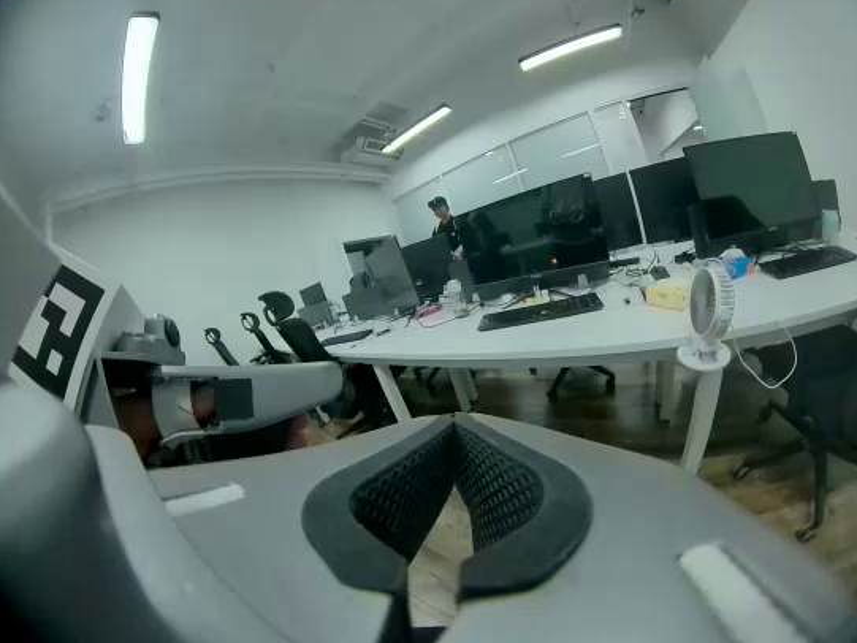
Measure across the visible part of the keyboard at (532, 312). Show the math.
Actual size ~ 44.9 cm
Edges: (479, 324), (599, 299)
Apparent size = sqrt((599 - 479)**2 + (324 - 299)**2) = 123 px
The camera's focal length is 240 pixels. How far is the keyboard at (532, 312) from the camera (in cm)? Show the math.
Distance = focal length * actual size / apparent size = 240 * 44.9 / 123 = 87.6 cm
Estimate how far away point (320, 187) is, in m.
3.415
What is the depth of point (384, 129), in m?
3.166
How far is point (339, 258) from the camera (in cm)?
362.3
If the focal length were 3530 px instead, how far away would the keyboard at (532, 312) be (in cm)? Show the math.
Distance = focal length * actual size / apparent size = 3530 * 44.9 / 123 = 1288.6 cm
